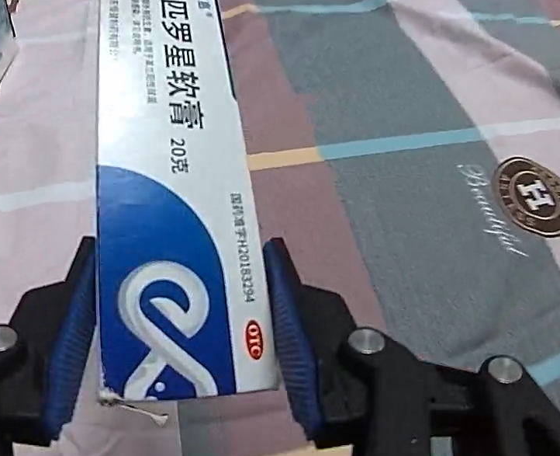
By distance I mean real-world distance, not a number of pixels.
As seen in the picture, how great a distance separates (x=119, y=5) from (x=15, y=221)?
0.683 ft

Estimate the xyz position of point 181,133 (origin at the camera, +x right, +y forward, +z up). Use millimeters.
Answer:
(-26, 123, 25)

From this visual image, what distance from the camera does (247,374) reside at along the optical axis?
104 millimetres

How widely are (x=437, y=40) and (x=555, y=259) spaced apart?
0.27 metres

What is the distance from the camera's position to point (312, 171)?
0.35 meters

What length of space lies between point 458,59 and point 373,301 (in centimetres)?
30.2

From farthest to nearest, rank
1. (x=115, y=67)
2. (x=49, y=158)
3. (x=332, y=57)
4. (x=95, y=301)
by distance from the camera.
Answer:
(x=332, y=57), (x=49, y=158), (x=115, y=67), (x=95, y=301)

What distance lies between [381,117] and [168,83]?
29.1 cm

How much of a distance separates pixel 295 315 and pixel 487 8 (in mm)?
605

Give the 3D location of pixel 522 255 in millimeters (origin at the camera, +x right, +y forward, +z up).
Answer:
(180, 322, -28)

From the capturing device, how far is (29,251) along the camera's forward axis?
0.903 ft

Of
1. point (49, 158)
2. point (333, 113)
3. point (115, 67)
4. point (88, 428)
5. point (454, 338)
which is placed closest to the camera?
point (115, 67)

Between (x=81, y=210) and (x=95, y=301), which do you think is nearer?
(x=95, y=301)

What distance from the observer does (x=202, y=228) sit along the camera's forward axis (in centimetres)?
11.4

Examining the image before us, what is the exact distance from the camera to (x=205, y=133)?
0.412ft

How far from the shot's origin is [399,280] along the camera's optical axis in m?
0.30

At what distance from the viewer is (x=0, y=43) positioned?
1.147 feet

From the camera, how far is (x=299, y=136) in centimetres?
36.4

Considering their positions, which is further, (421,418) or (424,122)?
(424,122)

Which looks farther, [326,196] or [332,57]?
[332,57]

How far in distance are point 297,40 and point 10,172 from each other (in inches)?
11.56

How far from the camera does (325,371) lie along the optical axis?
0.08 meters

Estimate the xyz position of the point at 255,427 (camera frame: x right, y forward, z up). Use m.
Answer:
(-0.008, 0.237, -0.106)
